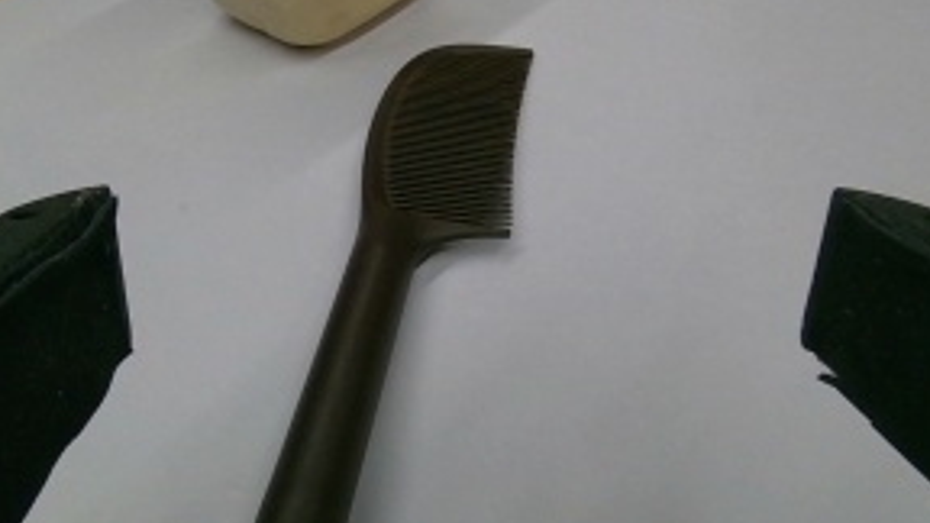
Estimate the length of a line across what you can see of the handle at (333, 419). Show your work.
True size ≈ 1.7 cm
Edges: (299, 409), (370, 431)
Apparent size = √((370 - 299)² + (431 - 409)²) = 74 px
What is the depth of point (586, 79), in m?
0.27
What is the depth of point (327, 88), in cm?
28.0
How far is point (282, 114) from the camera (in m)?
0.27
